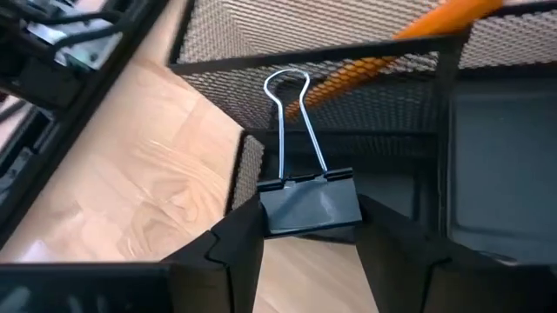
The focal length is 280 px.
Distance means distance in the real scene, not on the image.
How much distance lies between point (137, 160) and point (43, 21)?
147 mm

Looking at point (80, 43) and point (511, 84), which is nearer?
point (511, 84)

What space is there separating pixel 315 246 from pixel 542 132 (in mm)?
127

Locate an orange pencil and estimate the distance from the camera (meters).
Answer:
[448, 16], 0.082 meters

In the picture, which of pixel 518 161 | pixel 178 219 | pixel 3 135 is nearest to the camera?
pixel 518 161

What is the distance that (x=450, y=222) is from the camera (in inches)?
5.46

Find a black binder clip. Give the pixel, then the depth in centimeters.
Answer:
(309,206), 9.3 centimeters

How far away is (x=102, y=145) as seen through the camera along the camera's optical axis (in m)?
0.265

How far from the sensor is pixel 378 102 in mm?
120

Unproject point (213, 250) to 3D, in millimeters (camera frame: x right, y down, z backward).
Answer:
(-15, 21, -63)

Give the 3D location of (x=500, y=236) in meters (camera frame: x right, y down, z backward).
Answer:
(0.103, 0.036, -0.130)

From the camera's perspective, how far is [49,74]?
0.817 ft

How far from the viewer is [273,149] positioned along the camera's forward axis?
0.189 m

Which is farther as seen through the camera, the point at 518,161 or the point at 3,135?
the point at 3,135

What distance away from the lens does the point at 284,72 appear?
0.105m

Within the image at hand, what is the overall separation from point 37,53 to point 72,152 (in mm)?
94

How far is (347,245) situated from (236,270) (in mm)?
106

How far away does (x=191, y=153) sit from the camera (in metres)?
0.220

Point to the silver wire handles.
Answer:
[286, 113]

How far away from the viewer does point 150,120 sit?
25.0 centimetres
